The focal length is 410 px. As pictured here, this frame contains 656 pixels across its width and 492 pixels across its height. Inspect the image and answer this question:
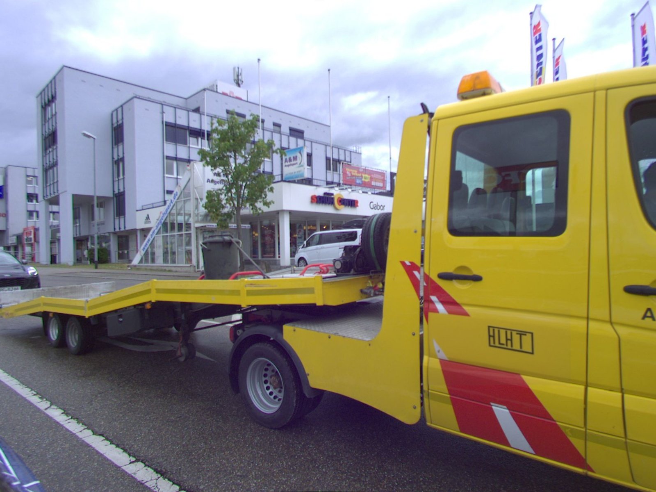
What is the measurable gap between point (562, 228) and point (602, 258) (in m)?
0.21

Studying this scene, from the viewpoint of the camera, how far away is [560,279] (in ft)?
6.56

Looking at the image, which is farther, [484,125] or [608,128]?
[484,125]

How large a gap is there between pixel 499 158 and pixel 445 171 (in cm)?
33

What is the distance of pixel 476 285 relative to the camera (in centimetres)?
224

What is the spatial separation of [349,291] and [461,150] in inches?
65.4

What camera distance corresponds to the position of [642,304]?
5.96ft

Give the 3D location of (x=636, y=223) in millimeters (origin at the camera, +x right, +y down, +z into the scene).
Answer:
(1388, -98, 1858)

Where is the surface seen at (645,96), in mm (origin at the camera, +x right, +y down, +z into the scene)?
(1447, -661, 1878)

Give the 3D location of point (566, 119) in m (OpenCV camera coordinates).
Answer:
(1.19, -0.61, 2.04)

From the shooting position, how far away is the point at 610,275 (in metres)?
1.87

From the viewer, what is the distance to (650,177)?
6.11 ft

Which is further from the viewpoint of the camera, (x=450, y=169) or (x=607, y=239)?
(x=450, y=169)

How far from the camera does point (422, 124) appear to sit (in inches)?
100

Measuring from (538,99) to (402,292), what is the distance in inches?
78.1

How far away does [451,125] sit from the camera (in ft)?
7.89

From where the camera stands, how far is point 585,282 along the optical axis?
1.94 m

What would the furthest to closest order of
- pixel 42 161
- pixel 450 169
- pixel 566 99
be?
pixel 42 161, pixel 450 169, pixel 566 99

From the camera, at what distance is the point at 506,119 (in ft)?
7.27

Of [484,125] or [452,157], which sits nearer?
[484,125]

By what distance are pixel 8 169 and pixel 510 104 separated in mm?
89782

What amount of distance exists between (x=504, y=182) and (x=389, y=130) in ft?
2.70

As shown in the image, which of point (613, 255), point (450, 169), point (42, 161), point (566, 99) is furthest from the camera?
point (42, 161)
